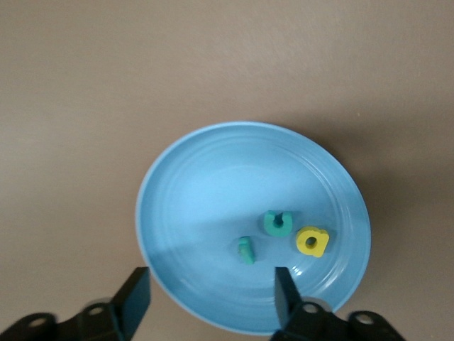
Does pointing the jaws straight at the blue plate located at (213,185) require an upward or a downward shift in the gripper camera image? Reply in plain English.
I'd say up.

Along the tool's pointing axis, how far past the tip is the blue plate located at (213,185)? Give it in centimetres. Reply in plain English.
8.4 centimeters forward.

